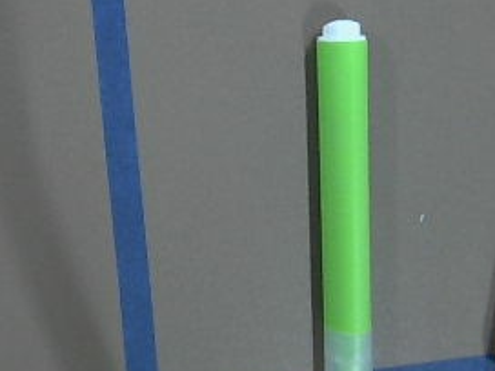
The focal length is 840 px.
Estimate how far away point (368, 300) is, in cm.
26.9
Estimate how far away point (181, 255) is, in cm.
27.0
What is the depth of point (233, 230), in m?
0.271
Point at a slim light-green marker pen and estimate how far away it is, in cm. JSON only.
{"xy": [341, 51], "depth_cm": 25.9}
